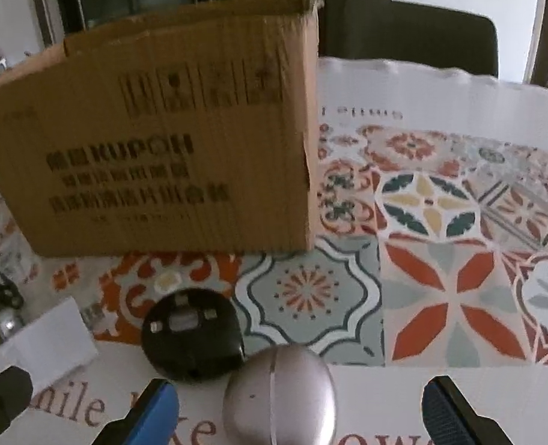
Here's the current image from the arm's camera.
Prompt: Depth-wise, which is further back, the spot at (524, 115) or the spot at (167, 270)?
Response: The spot at (524, 115)

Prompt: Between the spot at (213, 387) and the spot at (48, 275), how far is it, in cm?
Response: 18 centimetres

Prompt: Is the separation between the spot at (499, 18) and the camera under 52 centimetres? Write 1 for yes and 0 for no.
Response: 0

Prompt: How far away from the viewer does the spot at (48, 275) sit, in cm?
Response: 26 centimetres

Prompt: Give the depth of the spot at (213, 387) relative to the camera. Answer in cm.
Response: 18 centimetres

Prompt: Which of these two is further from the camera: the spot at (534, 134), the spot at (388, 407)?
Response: The spot at (534, 134)

